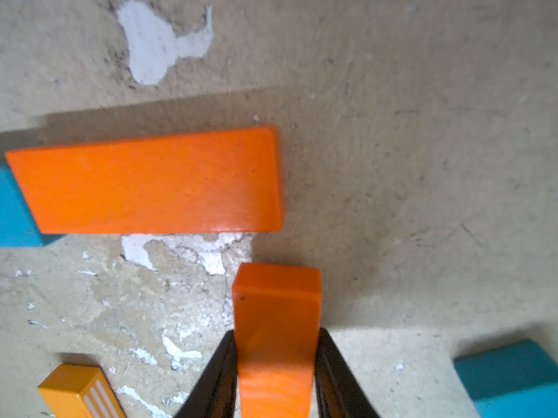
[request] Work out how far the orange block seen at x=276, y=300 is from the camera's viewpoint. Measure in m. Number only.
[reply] 0.074
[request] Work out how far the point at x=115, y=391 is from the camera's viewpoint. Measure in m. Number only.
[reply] 0.141
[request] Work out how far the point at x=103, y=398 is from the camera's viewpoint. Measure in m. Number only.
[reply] 0.134
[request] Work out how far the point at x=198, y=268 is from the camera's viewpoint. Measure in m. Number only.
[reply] 0.099
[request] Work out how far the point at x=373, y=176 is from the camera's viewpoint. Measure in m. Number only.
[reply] 0.076
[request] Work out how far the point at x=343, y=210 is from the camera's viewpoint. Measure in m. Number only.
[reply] 0.081
